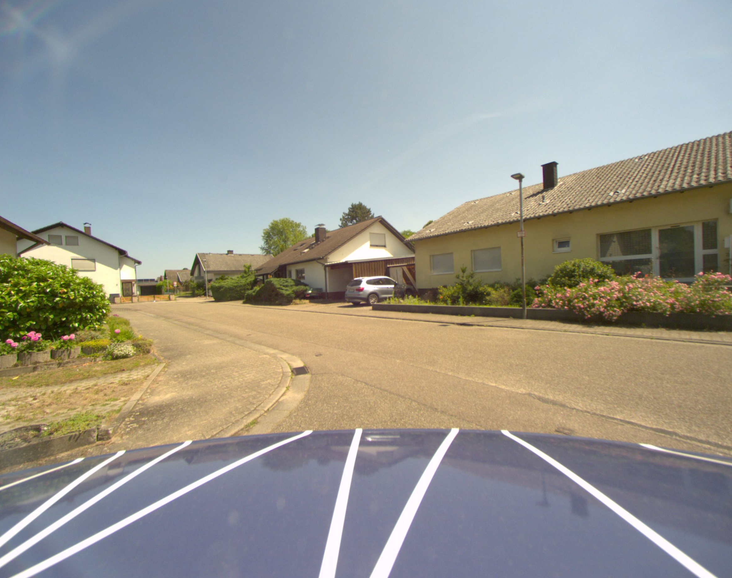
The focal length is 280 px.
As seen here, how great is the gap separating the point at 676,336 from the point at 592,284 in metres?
2.28

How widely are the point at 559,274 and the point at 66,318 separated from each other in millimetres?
14519

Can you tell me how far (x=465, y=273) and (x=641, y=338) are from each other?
939cm

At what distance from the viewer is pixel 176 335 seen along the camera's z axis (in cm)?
1022

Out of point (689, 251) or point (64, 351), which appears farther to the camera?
point (689, 251)

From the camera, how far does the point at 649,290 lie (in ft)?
26.2

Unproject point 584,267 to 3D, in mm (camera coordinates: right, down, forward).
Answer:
(7297, -706, 9673)

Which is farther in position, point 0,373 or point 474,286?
point 474,286

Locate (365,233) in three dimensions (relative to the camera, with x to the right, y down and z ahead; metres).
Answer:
(-0.01, -4.67, 23.72)

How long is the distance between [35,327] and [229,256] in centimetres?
4624

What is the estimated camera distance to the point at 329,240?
87.8 feet

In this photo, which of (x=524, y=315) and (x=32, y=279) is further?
(x=524, y=315)

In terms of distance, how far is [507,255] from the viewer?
14127 millimetres

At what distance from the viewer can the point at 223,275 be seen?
42360mm

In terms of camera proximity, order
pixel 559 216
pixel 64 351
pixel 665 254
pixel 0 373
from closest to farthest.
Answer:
pixel 0 373 → pixel 64 351 → pixel 665 254 → pixel 559 216

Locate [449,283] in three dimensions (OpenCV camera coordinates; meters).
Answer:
(4.90, -0.30, 16.79)

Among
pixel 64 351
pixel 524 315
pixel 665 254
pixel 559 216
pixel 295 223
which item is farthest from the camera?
pixel 295 223

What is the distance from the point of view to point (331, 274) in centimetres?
2210

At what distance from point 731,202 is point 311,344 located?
13222mm

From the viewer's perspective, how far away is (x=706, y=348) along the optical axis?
19.4 feet

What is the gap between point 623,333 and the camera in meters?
7.34

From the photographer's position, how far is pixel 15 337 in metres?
5.17

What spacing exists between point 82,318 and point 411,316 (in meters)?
10.2
